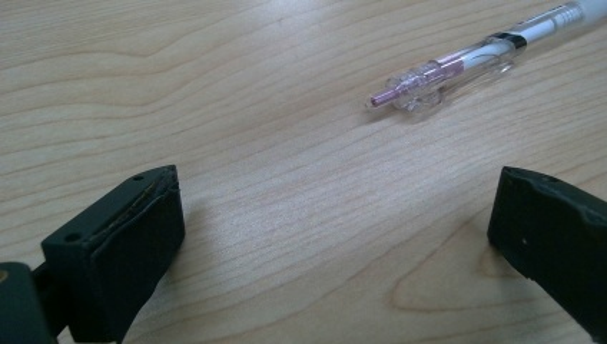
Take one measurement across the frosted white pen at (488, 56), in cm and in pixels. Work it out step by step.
Physical size ≈ 1.5 cm
Edges: (481, 40), (496, 74)
Apparent size = √((496 - 481)² + (74 - 40)²) = 37 px
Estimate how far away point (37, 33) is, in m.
0.13
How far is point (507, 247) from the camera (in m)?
0.08
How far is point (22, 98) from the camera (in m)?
0.12
